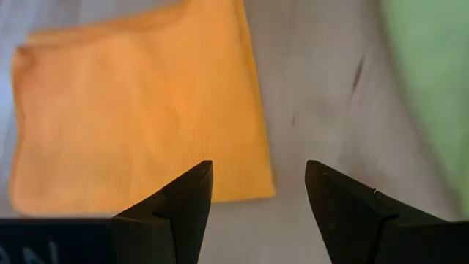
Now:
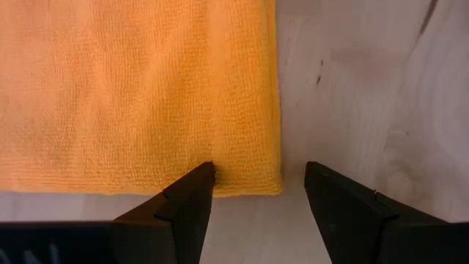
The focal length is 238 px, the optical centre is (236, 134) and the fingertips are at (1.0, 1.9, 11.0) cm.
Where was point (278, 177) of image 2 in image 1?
[272, 184]
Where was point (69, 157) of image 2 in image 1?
[128, 185]
